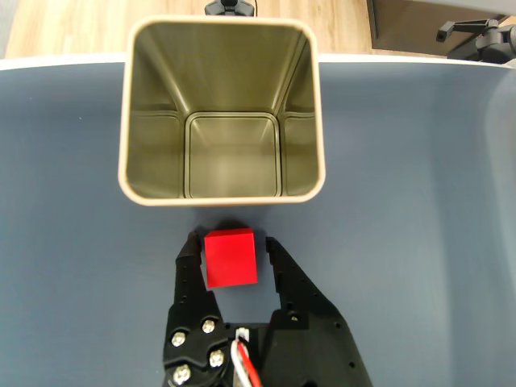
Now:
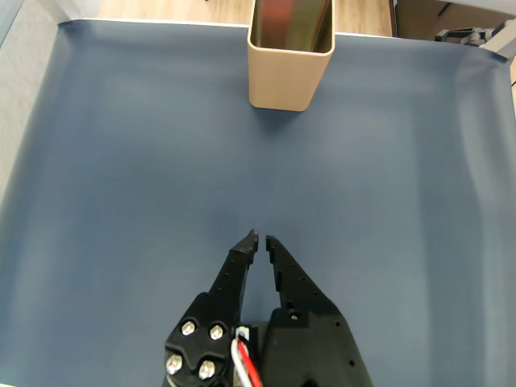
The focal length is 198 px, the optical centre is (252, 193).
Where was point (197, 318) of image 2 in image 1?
on the gripper
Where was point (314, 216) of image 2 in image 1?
hidden
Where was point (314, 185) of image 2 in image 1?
hidden
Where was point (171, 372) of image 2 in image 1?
on the gripper
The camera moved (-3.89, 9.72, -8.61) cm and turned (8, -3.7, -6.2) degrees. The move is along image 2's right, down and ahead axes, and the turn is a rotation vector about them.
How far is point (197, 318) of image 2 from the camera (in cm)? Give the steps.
In image 1: it moves with the camera, so can't triangulate
Depth by eye ~ 7.8 cm
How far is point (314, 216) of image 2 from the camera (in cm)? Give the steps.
In image 1: hidden, so can't triangulate
Depth by eye ~ 21.9 cm
